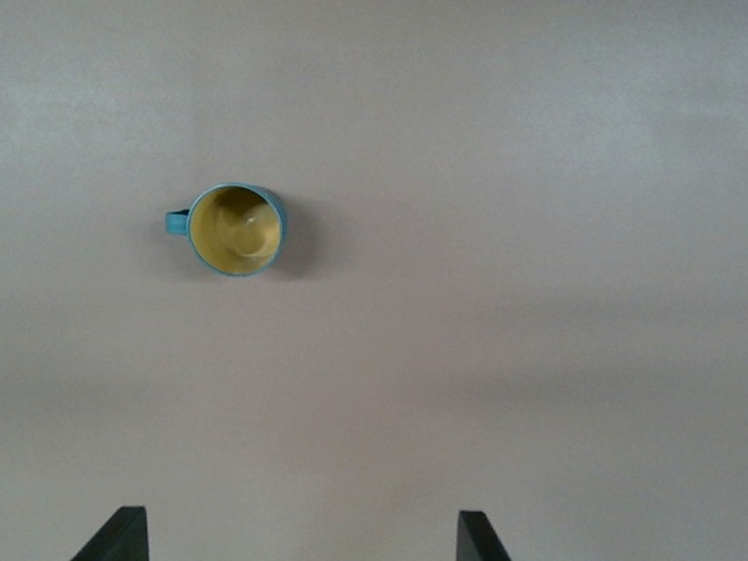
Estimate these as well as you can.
**Would cropping away the right half of this picture keep the cup seen at x=234, y=225 in view?**
Yes.

**Trimming one side off the image so that the handle seen at x=176, y=219 is cut out, which side goes, the left or right?**
Left.

**If you kept only the pixel columns with index below width / 2, would the cup seen at x=234, y=225 still be visible?**
Yes.

